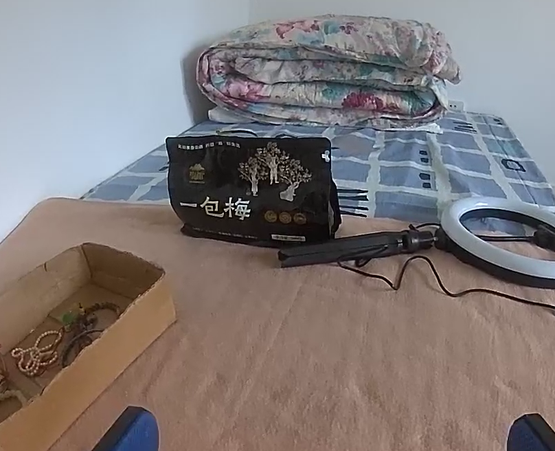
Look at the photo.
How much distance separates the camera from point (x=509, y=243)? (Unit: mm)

561

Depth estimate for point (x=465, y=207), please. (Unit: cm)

63.1

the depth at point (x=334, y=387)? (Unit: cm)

35.7

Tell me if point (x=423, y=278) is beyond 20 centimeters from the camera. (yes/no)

Yes

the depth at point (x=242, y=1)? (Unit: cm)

150.6

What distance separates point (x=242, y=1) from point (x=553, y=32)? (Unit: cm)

119.4

